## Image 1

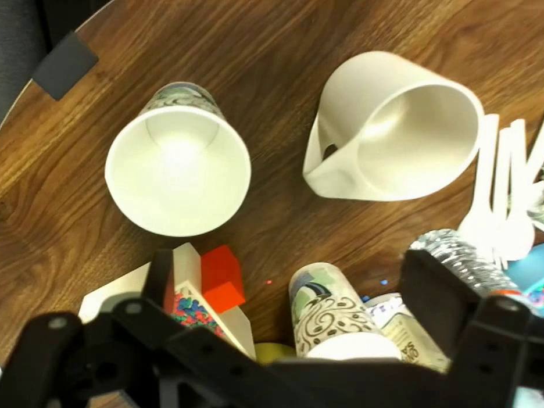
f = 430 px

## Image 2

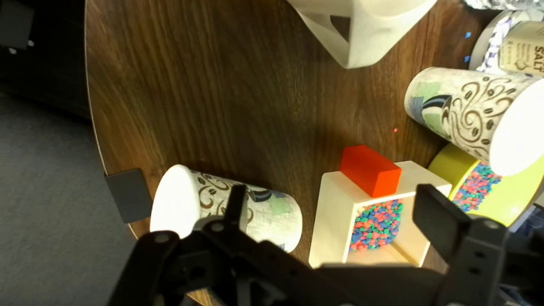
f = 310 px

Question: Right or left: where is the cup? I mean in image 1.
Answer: right

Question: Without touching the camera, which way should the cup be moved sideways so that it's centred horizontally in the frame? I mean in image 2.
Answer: left

